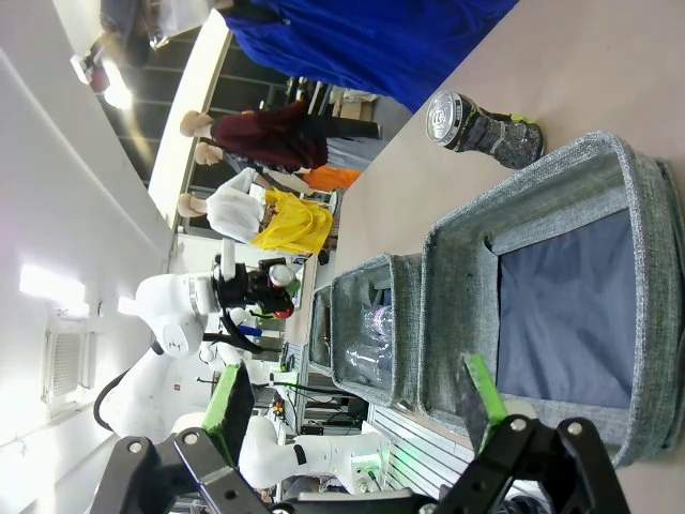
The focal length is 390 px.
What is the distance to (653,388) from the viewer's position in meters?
0.17

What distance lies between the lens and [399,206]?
794mm

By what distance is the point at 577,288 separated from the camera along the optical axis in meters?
0.31

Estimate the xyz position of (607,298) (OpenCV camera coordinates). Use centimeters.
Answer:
(21.8, 2.8, 27.1)

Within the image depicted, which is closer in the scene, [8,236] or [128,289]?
[8,236]

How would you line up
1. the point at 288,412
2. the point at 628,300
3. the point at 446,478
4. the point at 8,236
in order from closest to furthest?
the point at 628,300
the point at 446,478
the point at 8,236
the point at 288,412

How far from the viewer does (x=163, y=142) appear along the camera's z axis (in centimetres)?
477.8

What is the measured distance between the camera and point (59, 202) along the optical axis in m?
2.19

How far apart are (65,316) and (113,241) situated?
110.7 cm

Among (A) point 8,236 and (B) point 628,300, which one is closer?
(B) point 628,300

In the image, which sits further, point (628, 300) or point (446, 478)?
point (446, 478)

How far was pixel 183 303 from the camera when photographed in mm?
698

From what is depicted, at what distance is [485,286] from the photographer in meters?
0.44

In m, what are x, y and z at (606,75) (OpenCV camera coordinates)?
(0.253, -0.182, 0.283)

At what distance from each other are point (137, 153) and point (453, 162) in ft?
15.44

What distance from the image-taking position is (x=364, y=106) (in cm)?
342.6

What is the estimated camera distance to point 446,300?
0.45 meters

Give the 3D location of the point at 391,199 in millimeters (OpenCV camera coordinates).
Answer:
(105, -145, 857)

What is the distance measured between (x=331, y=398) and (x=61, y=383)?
79.72 inches

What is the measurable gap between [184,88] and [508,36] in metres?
5.34

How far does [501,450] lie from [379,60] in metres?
0.76

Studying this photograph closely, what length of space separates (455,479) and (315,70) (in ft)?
2.94

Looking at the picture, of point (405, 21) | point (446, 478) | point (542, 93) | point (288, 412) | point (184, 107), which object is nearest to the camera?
point (542, 93)
